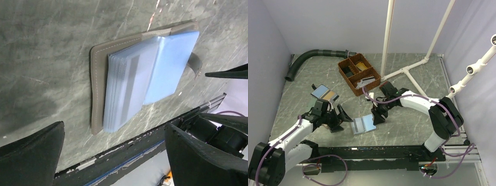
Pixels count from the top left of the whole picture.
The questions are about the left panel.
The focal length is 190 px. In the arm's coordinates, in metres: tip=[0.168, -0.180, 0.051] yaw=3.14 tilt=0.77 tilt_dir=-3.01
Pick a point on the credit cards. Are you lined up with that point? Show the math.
Credit cards: at (129, 79)
Spot straight below the gripper: (81, 97)
Error right in the image ≈ 0.040 m
Error up in the image ≈ 0.012 m
Image right, in the arm's axes = (cos(yaw), sin(yaw)) = (cos(3.14), sin(3.14)) = (-1.000, 0.002)
Image up, in the arm's axes = (-sin(yaw), cos(yaw)) = (-0.002, -1.000)
Move = error right · image right + error up · image up = 0.040 · (-1.000, 0.002) + 0.012 · (-0.002, -1.000) = (-0.040, -0.012) m
New position = tip + move = (0.168, -0.180) + (-0.040, -0.012) = (0.128, -0.192) m
Distance to move = √((-0.040)² + (-0.012)²) = 0.042 m
Lined up (within 0.02 m)? 0.042 ≥ 0.02, so no
